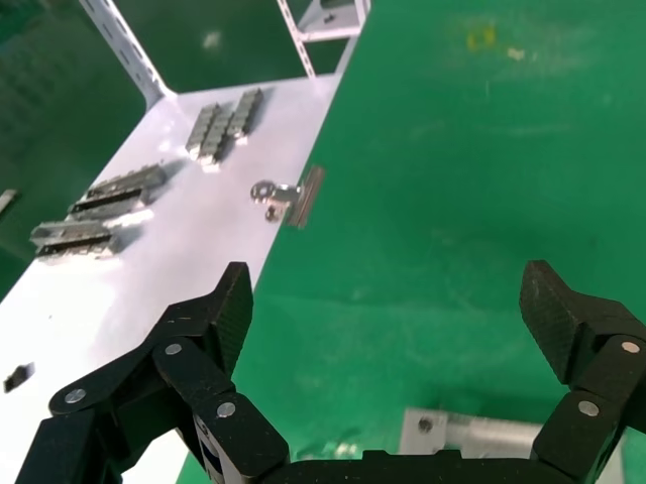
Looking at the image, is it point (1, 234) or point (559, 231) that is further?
point (1, 234)

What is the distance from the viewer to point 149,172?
71.3 centimetres

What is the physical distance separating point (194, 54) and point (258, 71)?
0.617 metres

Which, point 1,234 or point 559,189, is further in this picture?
point 1,234

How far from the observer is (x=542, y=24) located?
47.8 cm

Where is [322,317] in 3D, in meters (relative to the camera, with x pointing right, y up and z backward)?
(0.000, -0.057, -0.331)

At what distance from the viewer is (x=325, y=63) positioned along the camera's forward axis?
6.354ft

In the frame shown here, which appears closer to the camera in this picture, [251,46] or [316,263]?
[316,263]

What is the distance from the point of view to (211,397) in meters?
0.092

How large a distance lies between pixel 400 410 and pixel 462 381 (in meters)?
0.044

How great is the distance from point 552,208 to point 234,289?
0.284 meters

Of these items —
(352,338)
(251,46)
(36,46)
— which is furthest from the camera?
(36,46)

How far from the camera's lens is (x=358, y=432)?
0.271 meters

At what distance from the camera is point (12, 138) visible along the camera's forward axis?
2873 mm

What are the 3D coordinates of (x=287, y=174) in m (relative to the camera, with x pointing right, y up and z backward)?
(-0.050, 0.097, -0.643)

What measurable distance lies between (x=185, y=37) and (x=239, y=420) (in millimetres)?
3406

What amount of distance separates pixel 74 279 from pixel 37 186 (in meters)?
2.275

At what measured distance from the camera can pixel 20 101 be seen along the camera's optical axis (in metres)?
3.088

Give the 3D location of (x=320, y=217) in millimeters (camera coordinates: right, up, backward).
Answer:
(-1, 22, -397)

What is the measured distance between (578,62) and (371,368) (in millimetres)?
372

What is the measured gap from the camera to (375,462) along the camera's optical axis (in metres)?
0.072

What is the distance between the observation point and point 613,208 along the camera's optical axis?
31.4 cm

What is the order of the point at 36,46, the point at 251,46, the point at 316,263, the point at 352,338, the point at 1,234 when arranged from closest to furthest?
1. the point at 352,338
2. the point at 316,263
3. the point at 1,234
4. the point at 251,46
5. the point at 36,46
